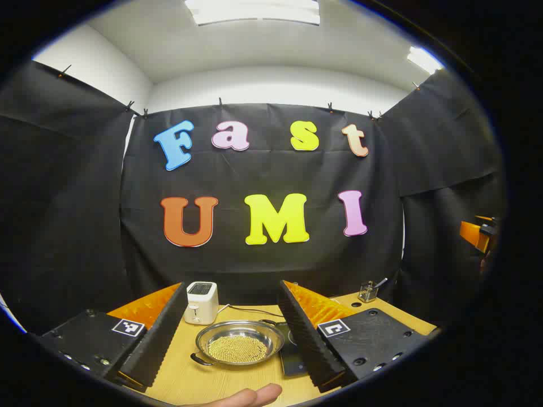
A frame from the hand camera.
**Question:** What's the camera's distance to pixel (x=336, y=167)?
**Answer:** Approximately 105.5 cm.

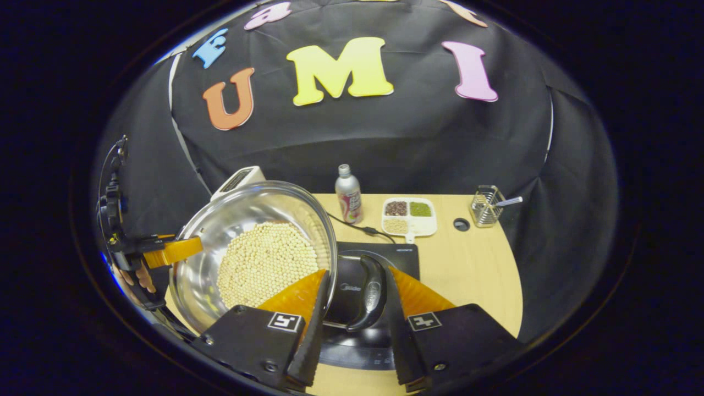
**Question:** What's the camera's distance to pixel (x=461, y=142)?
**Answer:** Approximately 54.3 cm.

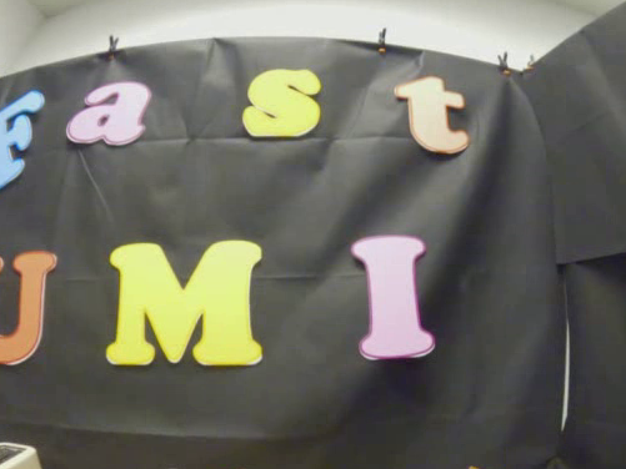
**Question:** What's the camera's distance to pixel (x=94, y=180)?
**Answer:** Approximately 94.3 cm.

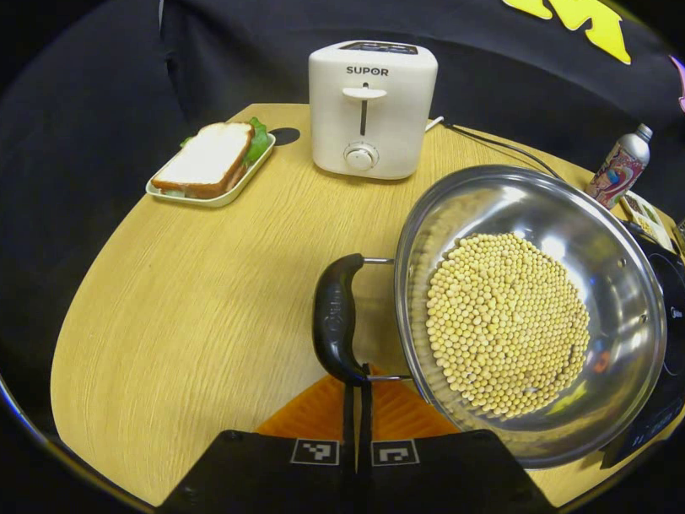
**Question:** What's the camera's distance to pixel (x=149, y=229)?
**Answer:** Approximately 24.9 cm.

